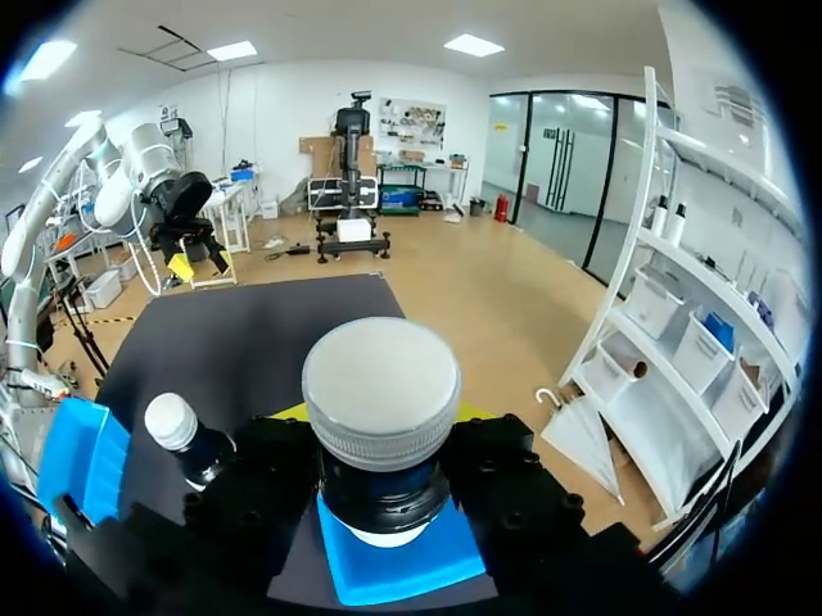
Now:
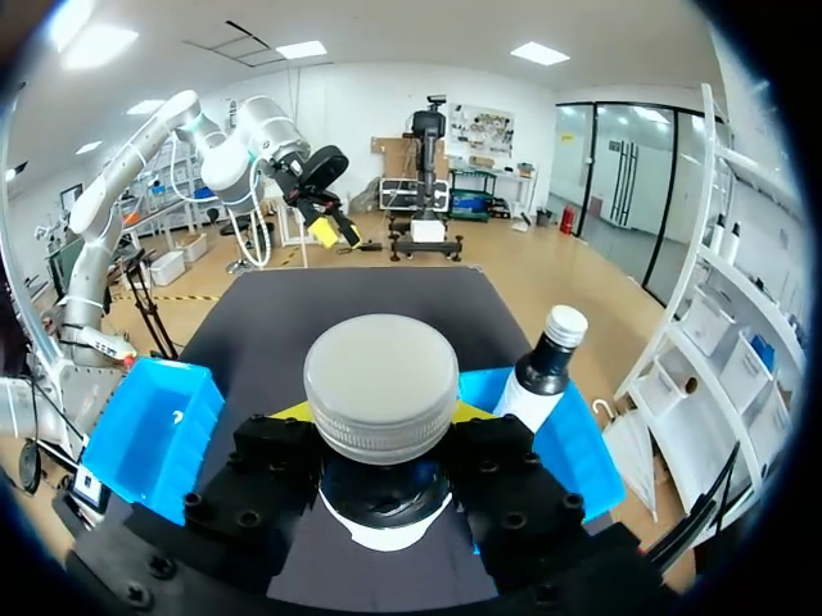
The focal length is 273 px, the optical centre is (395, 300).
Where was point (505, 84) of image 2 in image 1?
[438, 76]
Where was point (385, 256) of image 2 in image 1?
[313, 258]
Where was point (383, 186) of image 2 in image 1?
[311, 187]
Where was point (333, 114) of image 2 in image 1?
[262, 116]
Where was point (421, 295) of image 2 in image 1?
[311, 311]
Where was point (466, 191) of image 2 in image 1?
[396, 186]
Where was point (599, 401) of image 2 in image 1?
[542, 390]
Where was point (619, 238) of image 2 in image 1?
[556, 222]
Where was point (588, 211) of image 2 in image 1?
[524, 198]
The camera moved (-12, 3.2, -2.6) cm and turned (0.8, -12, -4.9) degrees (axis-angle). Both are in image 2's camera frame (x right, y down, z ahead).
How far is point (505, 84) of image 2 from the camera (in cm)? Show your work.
In image 1: (438, 76)
Lens distortion: too large to triangulate
Depth by eye: about 304.1 cm
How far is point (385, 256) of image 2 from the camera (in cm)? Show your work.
In image 1: (313, 258)
Lens distortion: small
Without the rotation = (313, 258) rotated by (-0.8, 12, 4.9) degrees = (376, 259)
Parallax in x = 376 - 385 = -9 px, too small to triangulate
Depth by eye: about 263.0 cm
